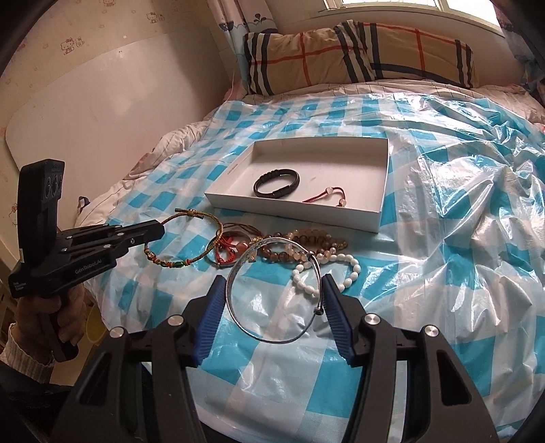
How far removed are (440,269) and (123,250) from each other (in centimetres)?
29.1

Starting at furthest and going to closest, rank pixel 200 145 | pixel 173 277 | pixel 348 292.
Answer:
1. pixel 200 145
2. pixel 173 277
3. pixel 348 292

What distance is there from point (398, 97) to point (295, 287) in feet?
2.392

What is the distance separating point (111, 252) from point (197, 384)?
129 mm

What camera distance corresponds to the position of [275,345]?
154mm

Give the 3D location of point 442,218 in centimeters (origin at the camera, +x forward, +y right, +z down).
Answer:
(18.9, 20.1, -1.2)

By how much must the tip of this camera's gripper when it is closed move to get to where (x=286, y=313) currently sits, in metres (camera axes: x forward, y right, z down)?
(0.050, 0.010, 0.041)

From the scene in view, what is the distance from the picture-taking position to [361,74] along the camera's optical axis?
685 millimetres

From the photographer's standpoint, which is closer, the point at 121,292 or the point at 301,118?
the point at 121,292

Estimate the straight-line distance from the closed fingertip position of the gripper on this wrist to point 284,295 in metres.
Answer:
0.075

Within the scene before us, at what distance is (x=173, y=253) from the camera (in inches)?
10.90

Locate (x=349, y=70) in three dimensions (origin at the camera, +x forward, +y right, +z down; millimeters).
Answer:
(691, 336, -704)

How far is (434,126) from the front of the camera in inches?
12.46

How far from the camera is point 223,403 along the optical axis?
0.117 metres

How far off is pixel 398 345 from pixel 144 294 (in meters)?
0.306

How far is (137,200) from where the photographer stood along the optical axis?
484mm

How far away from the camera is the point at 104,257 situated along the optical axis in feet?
0.419

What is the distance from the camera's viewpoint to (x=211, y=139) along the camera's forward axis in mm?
713

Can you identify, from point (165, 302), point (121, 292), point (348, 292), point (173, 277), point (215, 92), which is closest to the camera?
point (348, 292)

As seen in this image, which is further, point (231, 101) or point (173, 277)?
point (231, 101)

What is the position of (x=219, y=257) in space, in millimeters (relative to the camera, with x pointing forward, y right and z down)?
(271, -73, 39)

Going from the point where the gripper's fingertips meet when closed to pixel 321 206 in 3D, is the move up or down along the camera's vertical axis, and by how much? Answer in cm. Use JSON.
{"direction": "up", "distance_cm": 6.3}

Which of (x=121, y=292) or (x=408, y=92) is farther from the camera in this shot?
(x=408, y=92)

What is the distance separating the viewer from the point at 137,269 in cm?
31.2

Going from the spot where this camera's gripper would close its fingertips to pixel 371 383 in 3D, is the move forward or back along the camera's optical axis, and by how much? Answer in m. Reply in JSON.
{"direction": "back", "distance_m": 0.087}

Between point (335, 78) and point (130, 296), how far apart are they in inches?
41.29

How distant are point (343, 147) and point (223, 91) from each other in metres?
1.174
